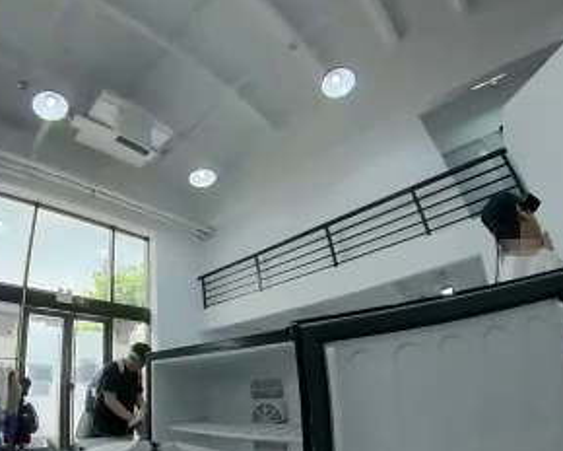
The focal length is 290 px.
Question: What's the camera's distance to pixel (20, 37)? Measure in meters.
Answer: About 2.765 m

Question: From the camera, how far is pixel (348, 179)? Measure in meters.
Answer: About 5.118 m

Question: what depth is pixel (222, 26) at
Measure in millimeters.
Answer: About 4056 mm

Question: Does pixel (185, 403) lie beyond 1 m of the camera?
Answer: No

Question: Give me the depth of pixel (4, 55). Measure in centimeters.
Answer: About 277.2 cm

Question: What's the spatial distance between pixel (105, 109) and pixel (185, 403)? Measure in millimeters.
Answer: About 4572 mm

